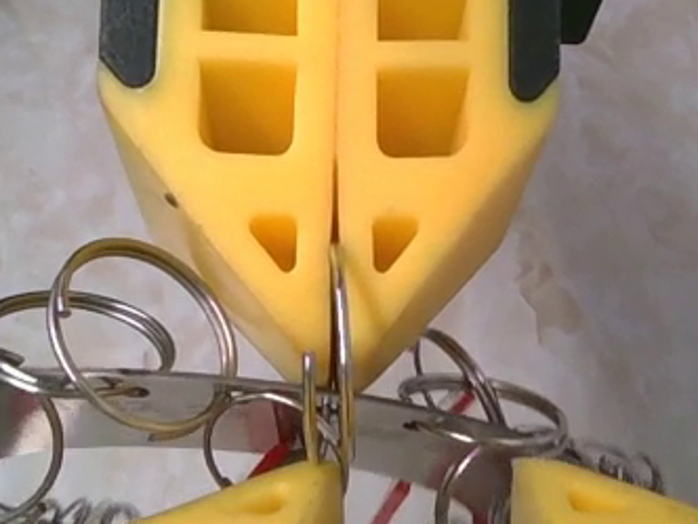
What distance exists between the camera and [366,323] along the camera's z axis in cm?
8.9

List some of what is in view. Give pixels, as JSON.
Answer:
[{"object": "keyring", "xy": [173, 405]}]

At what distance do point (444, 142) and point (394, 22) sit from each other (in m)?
0.016

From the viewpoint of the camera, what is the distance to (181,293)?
1.289ft

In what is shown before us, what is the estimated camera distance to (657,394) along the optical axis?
38.8 cm

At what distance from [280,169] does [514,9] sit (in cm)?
3.2

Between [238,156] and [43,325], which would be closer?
[238,156]

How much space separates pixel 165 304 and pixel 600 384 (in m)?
0.206

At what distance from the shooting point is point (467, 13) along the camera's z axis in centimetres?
9.2

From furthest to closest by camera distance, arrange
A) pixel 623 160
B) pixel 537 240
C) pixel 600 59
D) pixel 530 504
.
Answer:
pixel 600 59 > pixel 623 160 > pixel 537 240 > pixel 530 504

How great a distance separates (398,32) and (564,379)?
0.318m

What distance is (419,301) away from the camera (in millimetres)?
92

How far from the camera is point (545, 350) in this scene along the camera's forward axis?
1.297ft

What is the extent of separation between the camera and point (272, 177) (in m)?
0.089

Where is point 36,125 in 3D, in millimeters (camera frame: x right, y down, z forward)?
(-159, -70, 433)

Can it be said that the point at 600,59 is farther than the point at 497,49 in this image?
Yes

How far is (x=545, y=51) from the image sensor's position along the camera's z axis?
9.0 cm

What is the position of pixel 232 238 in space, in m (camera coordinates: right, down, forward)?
(-0.012, -0.003, 0.088)
